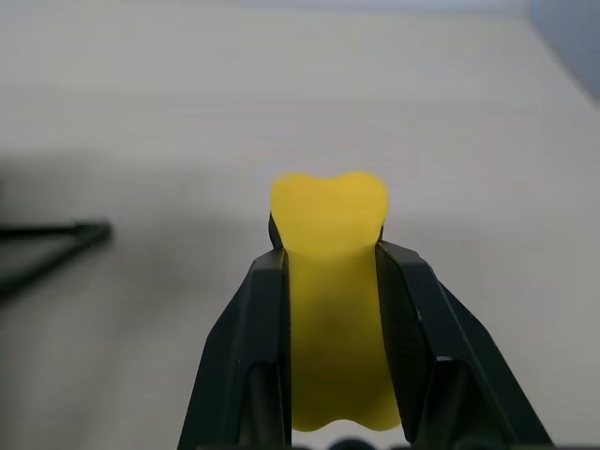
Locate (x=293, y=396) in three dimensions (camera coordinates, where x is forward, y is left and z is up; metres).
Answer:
(0.085, 0.000, -0.040)

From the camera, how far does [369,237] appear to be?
0.097 meters

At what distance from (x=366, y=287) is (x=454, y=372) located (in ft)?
0.112

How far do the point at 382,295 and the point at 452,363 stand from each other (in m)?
0.029

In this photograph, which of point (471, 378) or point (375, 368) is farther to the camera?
point (375, 368)

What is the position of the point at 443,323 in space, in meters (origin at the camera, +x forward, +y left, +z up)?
(0.064, -0.026, -0.017)

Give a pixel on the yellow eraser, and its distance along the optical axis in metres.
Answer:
(331,281), 0.092 metres

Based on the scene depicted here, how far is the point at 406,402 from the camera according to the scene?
71 millimetres

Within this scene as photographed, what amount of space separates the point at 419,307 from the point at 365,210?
39mm

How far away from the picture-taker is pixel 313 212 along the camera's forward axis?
0.324 ft

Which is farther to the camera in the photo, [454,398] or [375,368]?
[375,368]

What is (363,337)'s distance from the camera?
89 millimetres

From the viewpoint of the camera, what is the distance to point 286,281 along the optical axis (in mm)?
82

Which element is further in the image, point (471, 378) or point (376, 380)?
point (376, 380)

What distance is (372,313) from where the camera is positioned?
0.090 metres

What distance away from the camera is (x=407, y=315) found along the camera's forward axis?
0.228 feet

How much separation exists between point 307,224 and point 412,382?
0.149 ft

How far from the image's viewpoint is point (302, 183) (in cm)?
10.2
